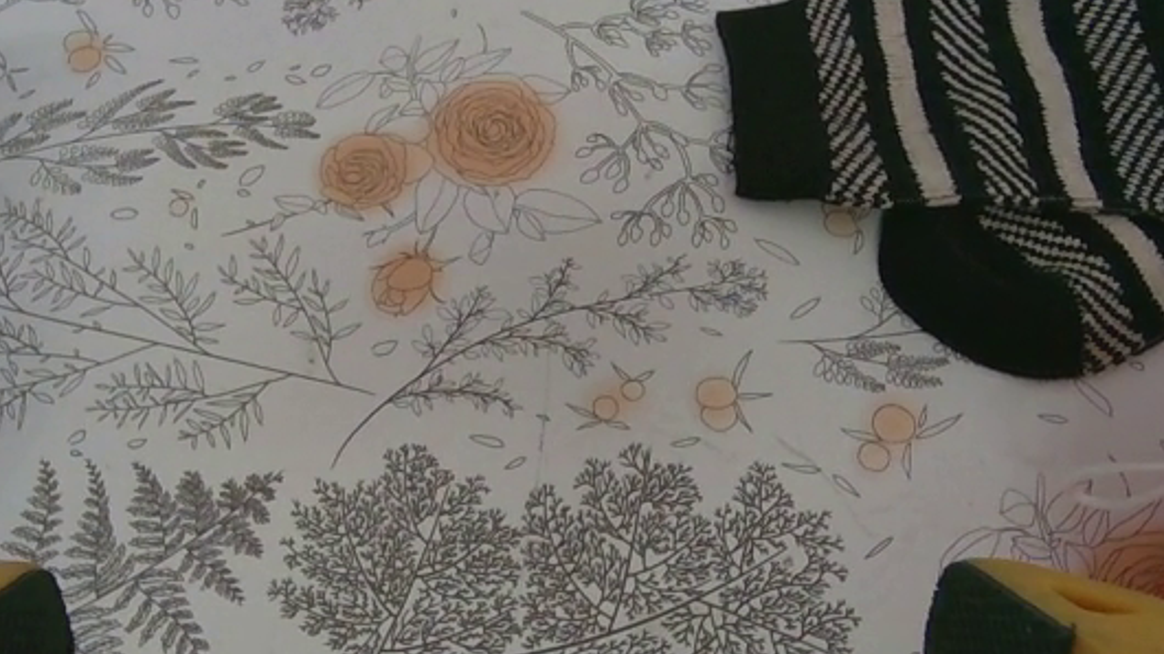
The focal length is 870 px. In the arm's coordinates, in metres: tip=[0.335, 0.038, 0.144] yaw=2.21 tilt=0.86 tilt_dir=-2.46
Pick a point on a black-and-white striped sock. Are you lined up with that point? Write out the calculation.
Black-and-white striped sock: pixel (1046, 99)
Spot straight below the gripper: (524, 634)
Error right in the image: about 0.160 m
Error up in the image: about 0.148 m
Image right, in the arm's axes = (cos(yaw), sin(yaw)) = (cos(2.21), sin(2.21)) = (-0.597, 0.803)
Image up, in the arm's axes = (-sin(yaw), cos(yaw)) = (-0.803, -0.597)
Move = error right * image right + error up * image up = 0.160 * (-0.597, 0.803) + 0.148 * (-0.803, -0.597) = (-0.214, 0.040) m
Target = tip + move = (0.335, 0.038) + (-0.214, 0.040) = (0.121, 0.078) m
Length of the move = sqrt((-0.214)^2 + 0.040^2) = 0.218 m
Lined up (within 0.02 m)? 0.218 >= 0.02, so no
